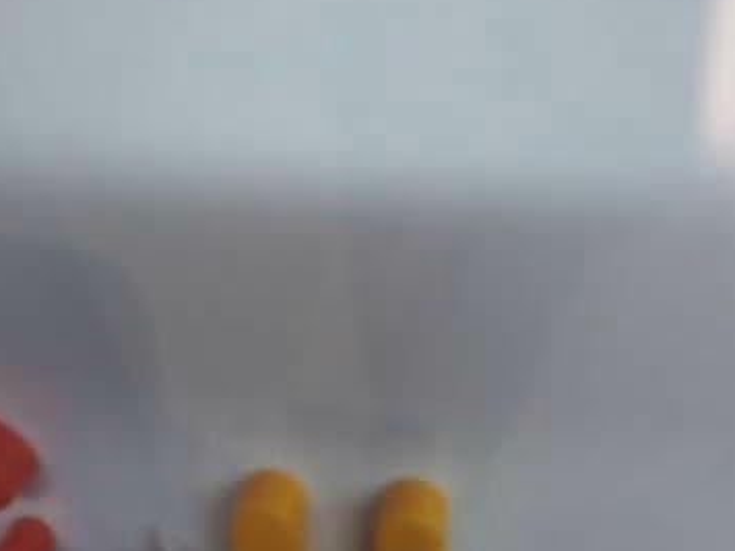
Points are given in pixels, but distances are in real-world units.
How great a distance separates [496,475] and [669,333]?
0.072ft

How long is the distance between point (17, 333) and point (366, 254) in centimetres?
3.5

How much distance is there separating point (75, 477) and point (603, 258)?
5.7 cm

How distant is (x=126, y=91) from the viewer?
0.263 ft

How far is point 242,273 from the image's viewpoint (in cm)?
8.6

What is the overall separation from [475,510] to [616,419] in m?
0.017

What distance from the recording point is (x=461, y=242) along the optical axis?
0.271ft

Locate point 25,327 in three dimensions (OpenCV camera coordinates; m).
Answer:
(-0.032, 0.005, 0.091)

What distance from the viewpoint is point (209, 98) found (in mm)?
80

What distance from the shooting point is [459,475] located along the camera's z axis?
93mm

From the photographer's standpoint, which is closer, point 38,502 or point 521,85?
point 521,85

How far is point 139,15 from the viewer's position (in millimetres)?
77

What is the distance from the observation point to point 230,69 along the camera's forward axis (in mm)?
78

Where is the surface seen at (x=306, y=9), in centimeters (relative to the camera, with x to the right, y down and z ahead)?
(-0.5, -2.2, 7.6)

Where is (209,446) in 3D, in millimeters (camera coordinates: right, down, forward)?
(-16, 17, 95)

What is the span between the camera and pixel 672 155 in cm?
7.7

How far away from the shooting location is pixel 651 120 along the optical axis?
7.6 centimetres

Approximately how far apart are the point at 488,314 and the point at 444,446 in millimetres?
15

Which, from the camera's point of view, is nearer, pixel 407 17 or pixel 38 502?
pixel 407 17

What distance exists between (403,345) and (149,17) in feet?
0.120
